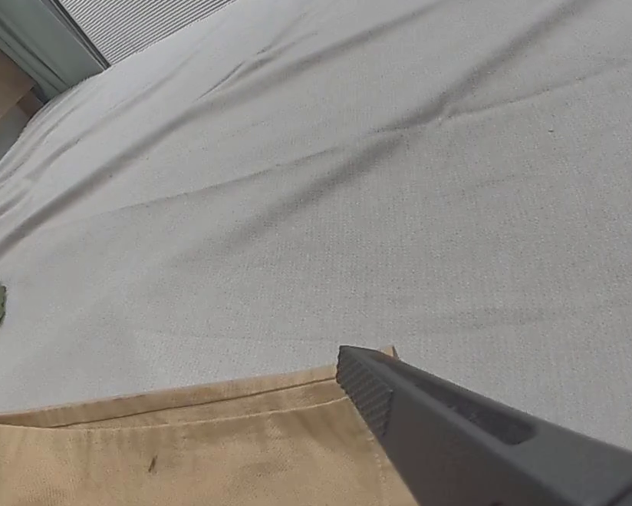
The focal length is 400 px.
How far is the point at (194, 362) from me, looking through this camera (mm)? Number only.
243

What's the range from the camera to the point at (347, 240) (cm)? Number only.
25.6

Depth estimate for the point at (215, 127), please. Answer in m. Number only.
0.413

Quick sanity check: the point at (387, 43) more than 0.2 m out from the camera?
yes

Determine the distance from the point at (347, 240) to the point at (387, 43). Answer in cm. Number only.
22.6

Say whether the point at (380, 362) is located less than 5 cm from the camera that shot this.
no

